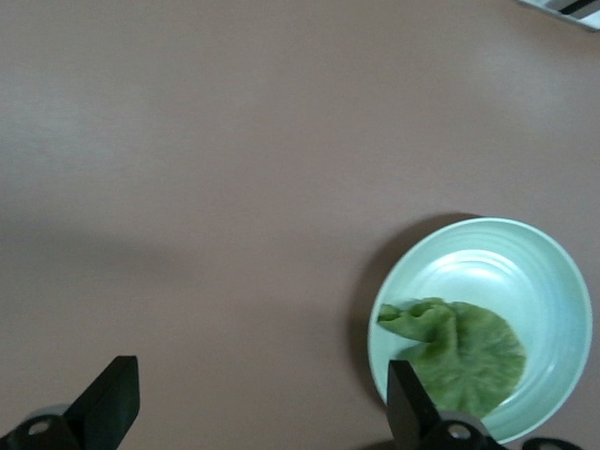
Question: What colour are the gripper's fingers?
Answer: Black

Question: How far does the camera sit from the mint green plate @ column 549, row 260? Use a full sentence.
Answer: The estimated depth of the mint green plate @ column 549, row 260 from the camera is 36.6 centimetres.

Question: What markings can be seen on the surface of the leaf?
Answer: It has pale veins spreading across it.

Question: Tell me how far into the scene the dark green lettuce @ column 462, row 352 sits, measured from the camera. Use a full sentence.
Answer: Along the camera's viewing axis, the dark green lettuce @ column 462, row 352 is 35.9 centimetres out.

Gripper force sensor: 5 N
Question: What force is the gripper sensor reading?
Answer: The gripper force sensor reads 5 N.

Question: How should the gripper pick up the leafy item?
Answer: Gently, with a light grip

